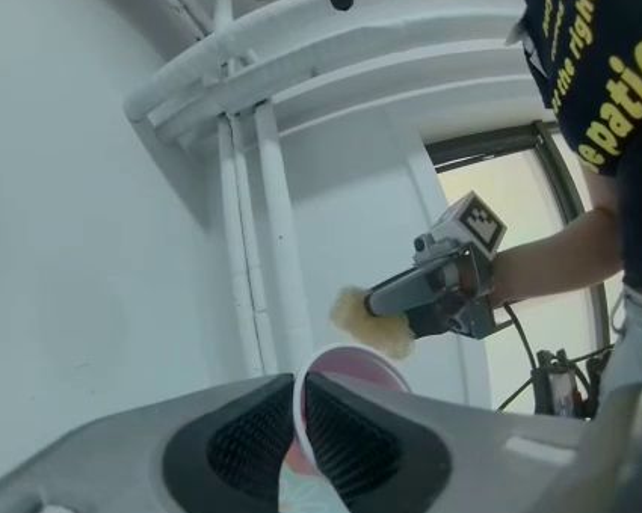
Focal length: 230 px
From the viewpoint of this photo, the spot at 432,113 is 94.1 cm away.
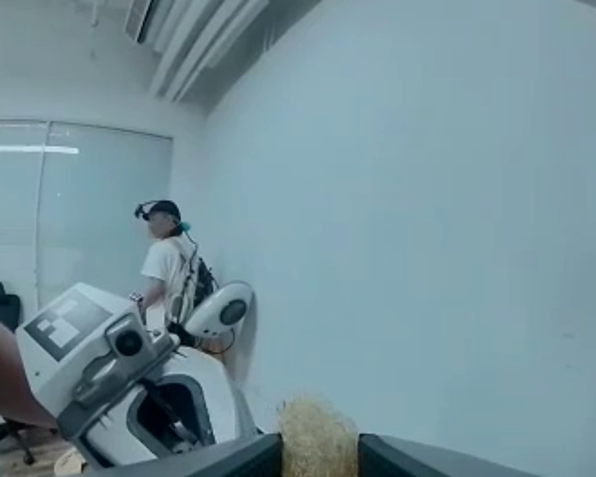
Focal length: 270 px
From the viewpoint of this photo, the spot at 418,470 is 5.5 cm away.
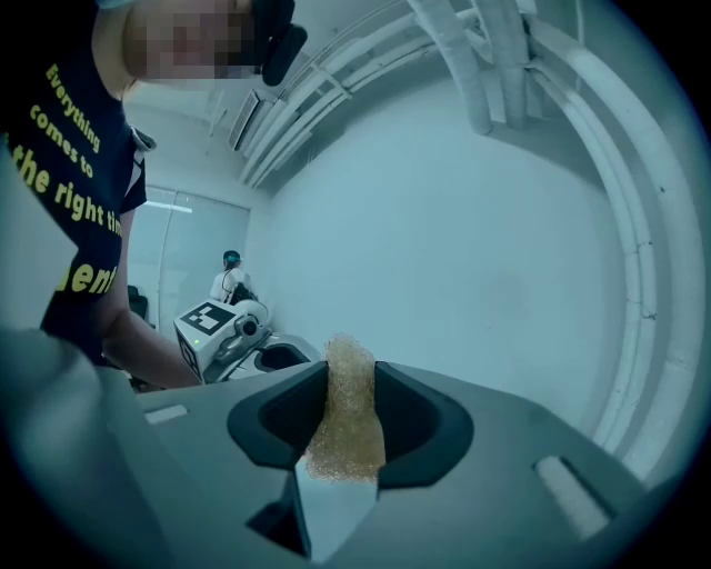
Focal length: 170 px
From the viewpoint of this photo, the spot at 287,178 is 207.3 cm away.
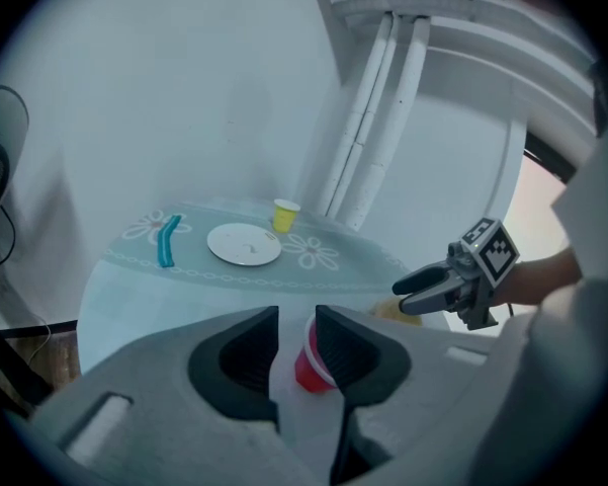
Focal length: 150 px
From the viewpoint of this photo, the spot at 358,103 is 53.3 cm away.
